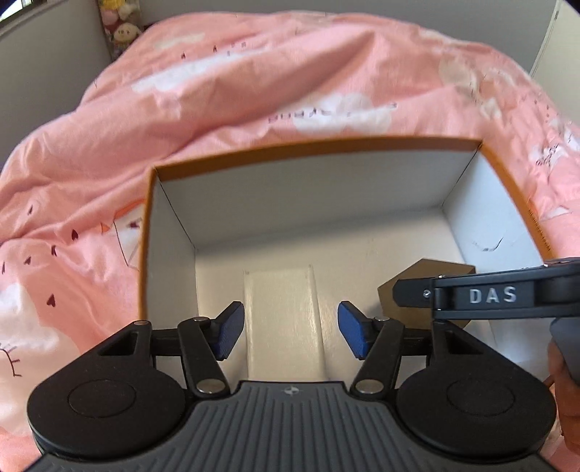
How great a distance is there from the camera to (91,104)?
27.8 cm

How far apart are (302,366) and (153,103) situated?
336mm

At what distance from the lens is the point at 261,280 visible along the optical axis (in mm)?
224

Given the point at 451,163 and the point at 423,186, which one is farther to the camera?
the point at 423,186

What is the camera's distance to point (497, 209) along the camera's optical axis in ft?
0.663

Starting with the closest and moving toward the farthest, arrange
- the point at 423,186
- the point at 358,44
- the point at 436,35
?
the point at 423,186 < the point at 358,44 < the point at 436,35

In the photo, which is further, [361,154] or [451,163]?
[451,163]

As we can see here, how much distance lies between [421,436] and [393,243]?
0.826 feet

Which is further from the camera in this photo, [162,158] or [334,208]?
[162,158]

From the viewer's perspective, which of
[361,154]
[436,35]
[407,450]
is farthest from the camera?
[436,35]

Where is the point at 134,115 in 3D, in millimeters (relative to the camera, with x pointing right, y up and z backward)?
(-194, 157, -267)

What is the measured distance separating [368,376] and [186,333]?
0.204 ft

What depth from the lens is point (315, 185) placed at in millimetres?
223

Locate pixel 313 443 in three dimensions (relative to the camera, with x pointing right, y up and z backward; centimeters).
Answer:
(0.5, -4.0, -4.3)

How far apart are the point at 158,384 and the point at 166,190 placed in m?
0.163

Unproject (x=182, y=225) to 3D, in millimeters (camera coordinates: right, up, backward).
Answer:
(-95, 16, -226)

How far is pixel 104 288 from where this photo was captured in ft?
0.686

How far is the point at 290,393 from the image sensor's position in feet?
0.193

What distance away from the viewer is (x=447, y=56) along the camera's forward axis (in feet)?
1.273

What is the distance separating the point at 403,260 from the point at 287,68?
281mm

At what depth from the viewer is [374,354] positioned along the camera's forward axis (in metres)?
0.076

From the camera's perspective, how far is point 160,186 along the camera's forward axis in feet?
0.589

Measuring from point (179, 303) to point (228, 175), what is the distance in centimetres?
10.3
